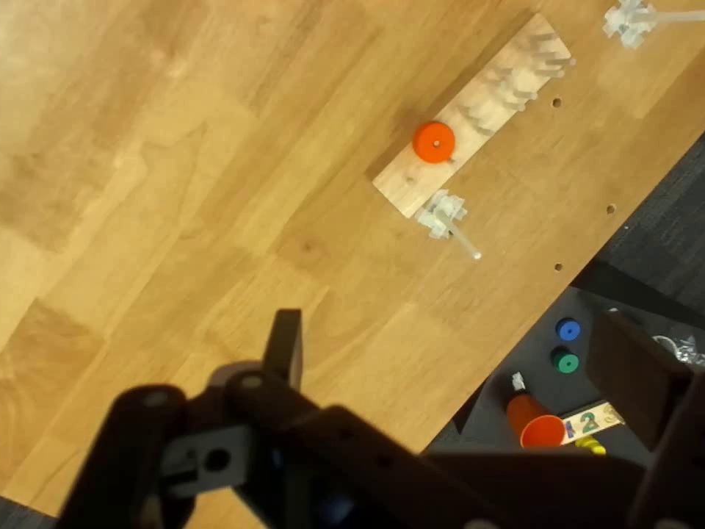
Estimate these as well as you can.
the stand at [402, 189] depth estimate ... 53 cm
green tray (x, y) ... no green tray in this image
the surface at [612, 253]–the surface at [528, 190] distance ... 104 cm
